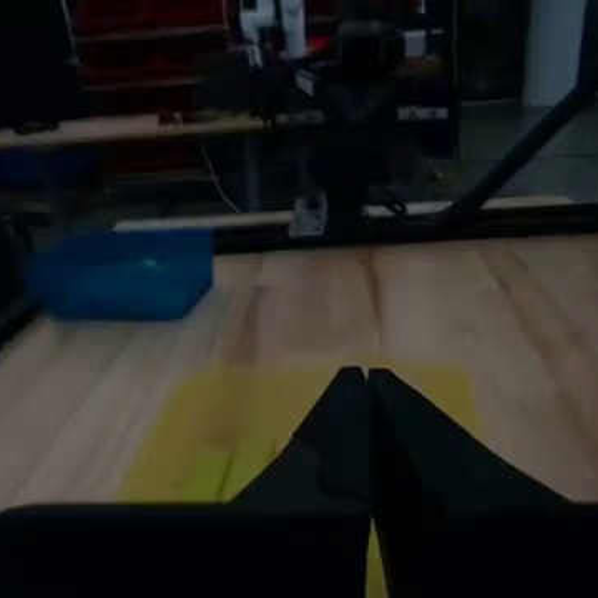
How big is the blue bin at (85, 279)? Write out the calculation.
Actual size ≈ 19.7 cm
Edge pixels: (27, 274), (211, 274)
Size in pixels = 211 - 27 = 184 px
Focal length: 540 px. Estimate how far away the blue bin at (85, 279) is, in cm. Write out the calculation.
Depth = focal length × actual size / size in pixels = 540 × 19.7 / 184 = 57.8 cm
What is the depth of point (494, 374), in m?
0.444
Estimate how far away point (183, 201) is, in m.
3.827
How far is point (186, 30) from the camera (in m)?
3.485
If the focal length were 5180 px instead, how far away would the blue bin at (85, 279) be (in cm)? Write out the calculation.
Depth = focal length × actual size / size in pixels = 5180 × 19.7 / 184 = 554.6 cm
